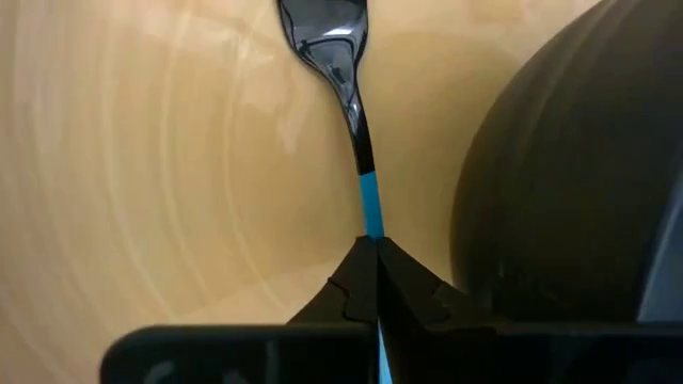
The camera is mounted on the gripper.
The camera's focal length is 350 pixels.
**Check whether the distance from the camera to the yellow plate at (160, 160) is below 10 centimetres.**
yes

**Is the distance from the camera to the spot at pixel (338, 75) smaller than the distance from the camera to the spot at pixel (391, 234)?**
yes

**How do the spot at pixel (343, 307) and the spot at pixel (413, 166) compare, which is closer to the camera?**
The spot at pixel (343, 307) is nearer the lens.

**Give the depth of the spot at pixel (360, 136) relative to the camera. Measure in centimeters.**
Looks like 9.9 centimetres.

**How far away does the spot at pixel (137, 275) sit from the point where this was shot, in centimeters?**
8.6 centimetres.

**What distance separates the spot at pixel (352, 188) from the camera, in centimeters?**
Maybe 10.3 centimetres.

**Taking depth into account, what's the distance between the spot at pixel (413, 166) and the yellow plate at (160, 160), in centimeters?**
Roughly 7.2 centimetres in a straight line.

